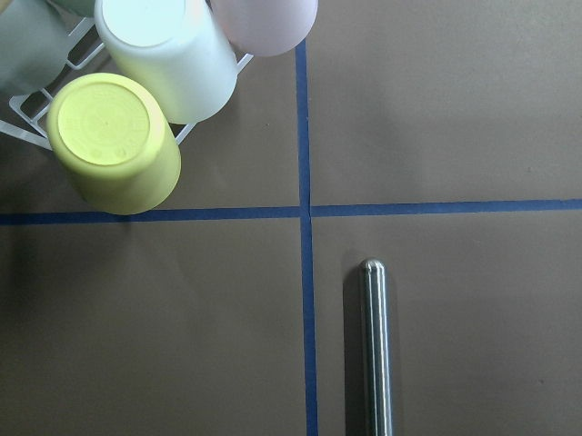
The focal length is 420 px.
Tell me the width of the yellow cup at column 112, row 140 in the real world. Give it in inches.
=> 2 inches or so.
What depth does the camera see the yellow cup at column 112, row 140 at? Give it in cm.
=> It's 22 centimeters away.
